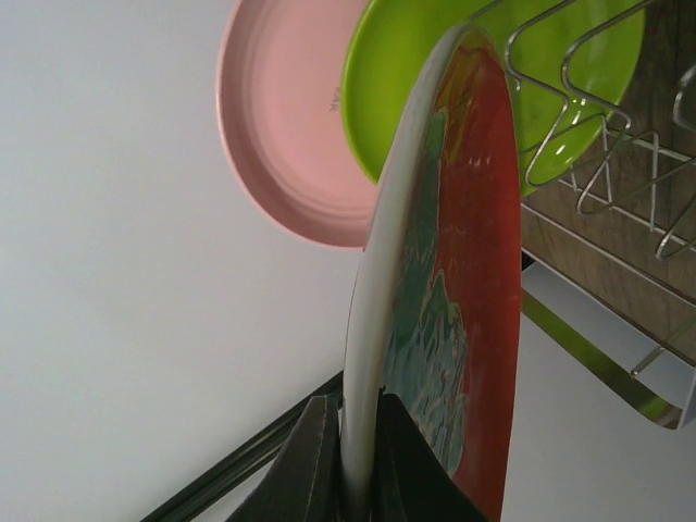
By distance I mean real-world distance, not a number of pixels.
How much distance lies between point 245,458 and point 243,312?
0.215 m

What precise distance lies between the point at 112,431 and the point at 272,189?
0.365m

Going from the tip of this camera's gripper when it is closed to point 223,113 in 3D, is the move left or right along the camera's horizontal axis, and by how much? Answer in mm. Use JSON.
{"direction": "left", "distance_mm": 70}

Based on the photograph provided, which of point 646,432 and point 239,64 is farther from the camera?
point 646,432

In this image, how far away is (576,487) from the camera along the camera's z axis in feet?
1.285

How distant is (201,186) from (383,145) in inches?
7.94

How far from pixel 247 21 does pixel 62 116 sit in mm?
182

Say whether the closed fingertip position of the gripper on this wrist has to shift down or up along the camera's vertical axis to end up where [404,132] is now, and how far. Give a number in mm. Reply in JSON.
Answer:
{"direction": "up", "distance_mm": 62}

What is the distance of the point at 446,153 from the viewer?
134 millimetres

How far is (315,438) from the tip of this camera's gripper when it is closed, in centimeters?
2.7

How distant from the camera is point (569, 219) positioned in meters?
0.376

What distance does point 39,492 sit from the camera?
46.3 centimetres

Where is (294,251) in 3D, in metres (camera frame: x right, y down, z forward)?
(-0.061, -0.013, 0.444)

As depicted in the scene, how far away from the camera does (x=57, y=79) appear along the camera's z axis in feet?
0.957

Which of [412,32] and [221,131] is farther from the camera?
[221,131]

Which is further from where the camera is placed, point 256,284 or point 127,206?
point 256,284

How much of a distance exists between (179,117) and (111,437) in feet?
1.174

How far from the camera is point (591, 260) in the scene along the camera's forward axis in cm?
39.2

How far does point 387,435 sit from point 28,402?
18.52 inches

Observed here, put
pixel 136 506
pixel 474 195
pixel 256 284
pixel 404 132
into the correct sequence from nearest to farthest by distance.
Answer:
pixel 404 132
pixel 474 195
pixel 256 284
pixel 136 506

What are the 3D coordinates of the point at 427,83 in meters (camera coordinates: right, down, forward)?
(0.017, -0.040, 0.094)

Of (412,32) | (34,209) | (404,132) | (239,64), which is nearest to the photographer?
(404,132)

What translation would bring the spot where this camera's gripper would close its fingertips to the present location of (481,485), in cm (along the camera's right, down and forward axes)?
(6.0, 6.9, 10.3)

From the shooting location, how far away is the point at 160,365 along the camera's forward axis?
44.4 cm

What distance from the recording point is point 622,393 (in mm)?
221

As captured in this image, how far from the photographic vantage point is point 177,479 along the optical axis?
541 mm

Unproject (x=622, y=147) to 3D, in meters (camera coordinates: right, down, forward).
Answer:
(0.173, -0.075, 0.269)
